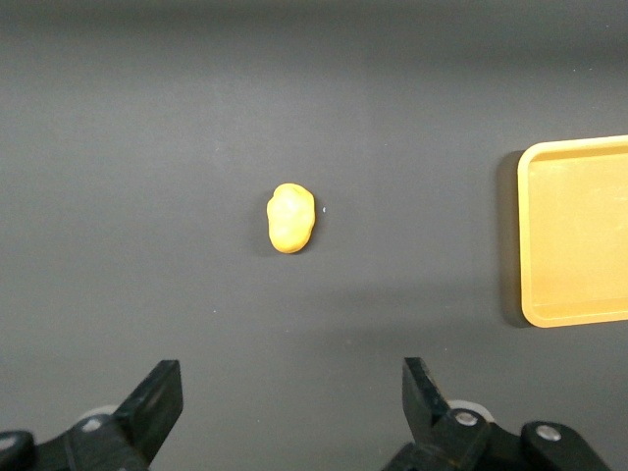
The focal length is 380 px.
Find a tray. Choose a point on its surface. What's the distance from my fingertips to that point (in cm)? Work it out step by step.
Where the fingertips would meet: pixel (293, 383), depth ≈ 16.4 cm
Tray: pixel (572, 181), depth ≈ 54.9 cm
Forward = object depth − fingertip depth = 54.9 − 16.4 = 38.5 cm
Right of the fingertips ≈ 38.2 cm
Down from the fingertips ≈ -14.8 cm
Straight-line distance = √(forward² + right² + down²) = √(38.5² + 38.2² + (-14.8)²) = 56.2 cm
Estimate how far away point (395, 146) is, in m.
0.540
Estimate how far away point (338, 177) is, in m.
0.543
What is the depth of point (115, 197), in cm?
53.7
